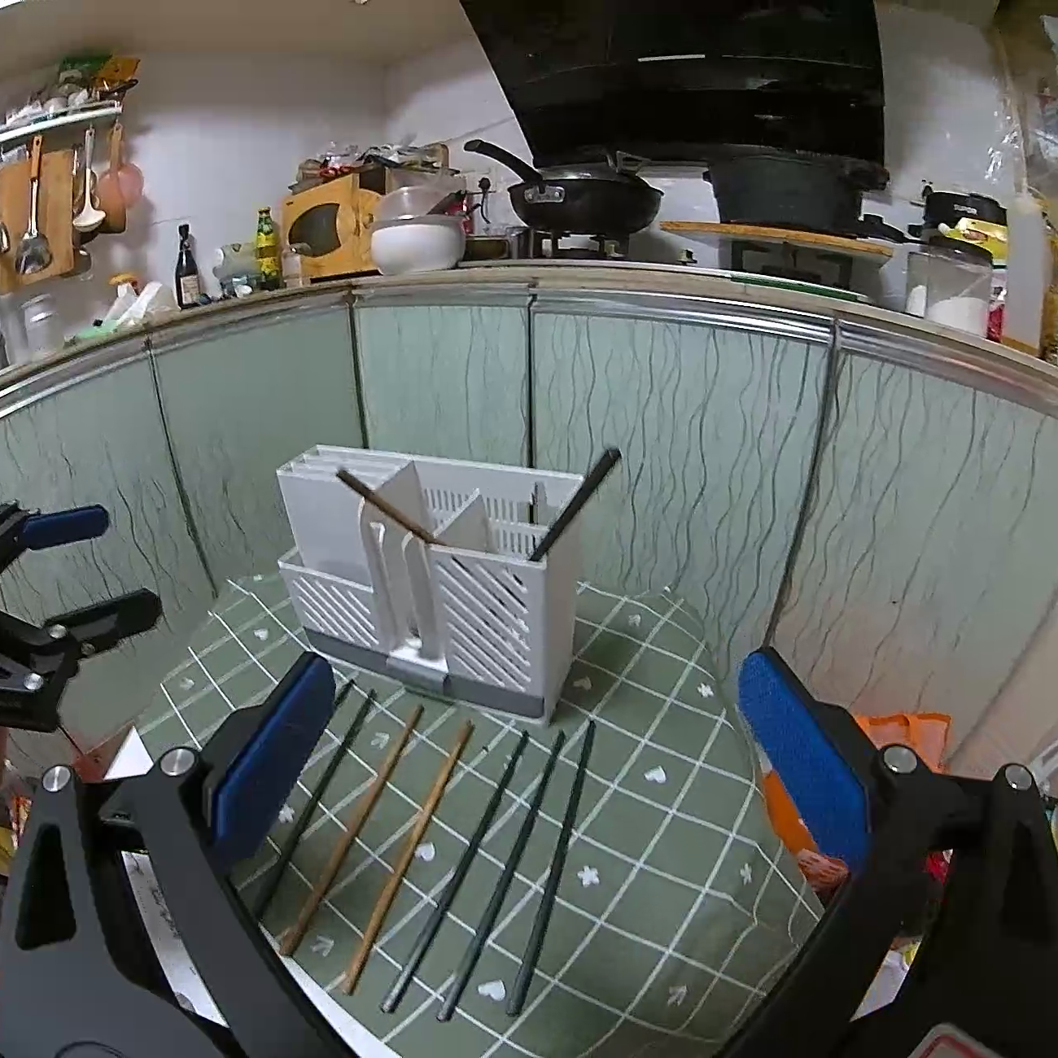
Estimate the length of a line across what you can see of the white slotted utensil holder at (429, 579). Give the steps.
Physical size: about 18.0 cm
Edge pixels: (410, 683), (437, 458)
Size in pixels = sqrt((437 - 410)^2 + (683 - 458)^2) = 227 px
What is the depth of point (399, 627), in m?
0.376
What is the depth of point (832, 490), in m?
0.561
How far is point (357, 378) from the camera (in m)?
1.017
